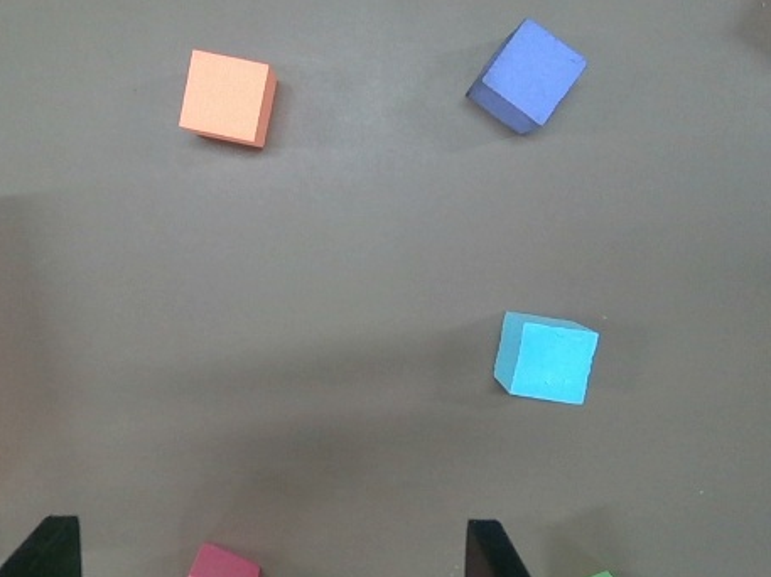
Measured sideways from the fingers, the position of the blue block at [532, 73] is 171 millimeters to the right.
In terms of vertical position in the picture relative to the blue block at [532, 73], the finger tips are further down.
